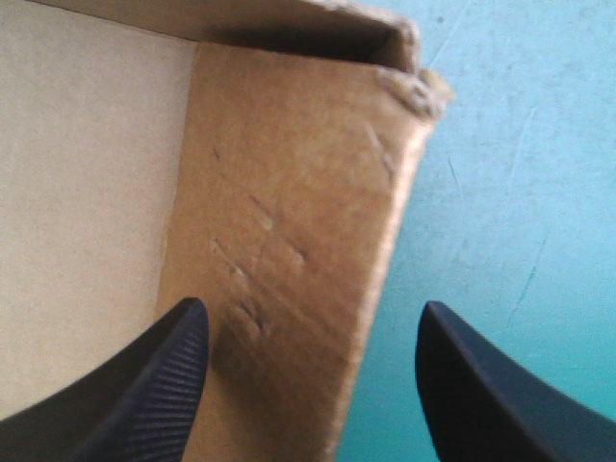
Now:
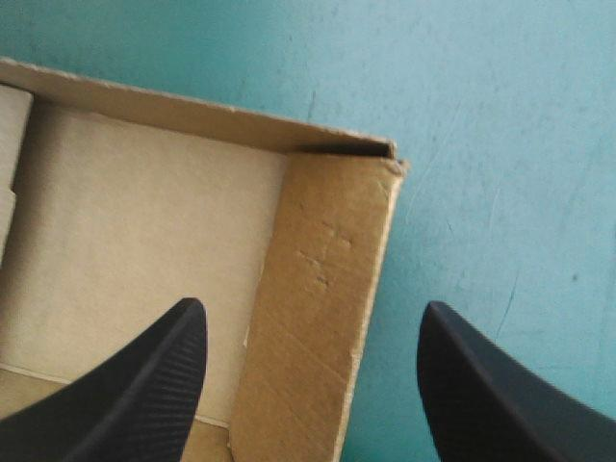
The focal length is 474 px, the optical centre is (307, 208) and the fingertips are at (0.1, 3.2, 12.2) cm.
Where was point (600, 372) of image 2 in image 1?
out of view
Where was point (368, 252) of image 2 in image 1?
[341, 295]
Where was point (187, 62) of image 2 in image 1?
out of view
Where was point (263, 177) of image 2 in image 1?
[147, 82]
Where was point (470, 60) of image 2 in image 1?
out of view
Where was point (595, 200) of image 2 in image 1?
out of view
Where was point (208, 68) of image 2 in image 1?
out of view
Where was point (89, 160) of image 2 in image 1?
out of view
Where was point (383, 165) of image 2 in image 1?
[385, 87]
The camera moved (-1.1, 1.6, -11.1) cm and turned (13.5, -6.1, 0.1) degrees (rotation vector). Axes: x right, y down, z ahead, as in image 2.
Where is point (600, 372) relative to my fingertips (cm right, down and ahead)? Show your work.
In image 1: out of view, so can't triangulate
Depth by eye ≈ 27.4 cm
Right of the camera ≈ 16.7 cm
Down from the camera ≈ 9.3 cm
From the fingertips = (right, down, depth) − fingertips = (16.7, 9.3, 27.4) − (0.1, 3.2, 12.2) = (16.6, 6.1, 15.2) cm
If I closed now, would that point be between the fingertips? no
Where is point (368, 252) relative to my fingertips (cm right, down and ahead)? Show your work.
In image 1: (341, 295)
Lens distortion: small
With the camera's turn undone = (341, 295) rotated by (-13.5, 6.1, -0.1) degrees = (397, 420)
Parallax in y = 420 − 252 = 168 px
Pixels from centre = 420 − 208 = 212 px
Depth = (focal length × move down − pixels from centre × move ahead) / parallax = (474 × 1.6 − 212 × (-11.1)) / 168 = (758.4 − (-2353.2)) / 168 = 3111.6 / 168 = 18.5 cm
Right of the camera = (x − centre x) × depth / focal length = (368 − 307) × 18.5 / 474 = 2.4 cm
Down from the camera = (y − centre y) × depth / focal length = (252 − 208) × 18.5 / 474 = 1.7 cm
From the fingertips = (right, down, depth) − fingertips = (2.4, 1.7, 18.5) − (0.1, 3.2, 12.2) = (2.3, -1.5, 6.3) cm
If I closed now, would that point be between the fingertips? no
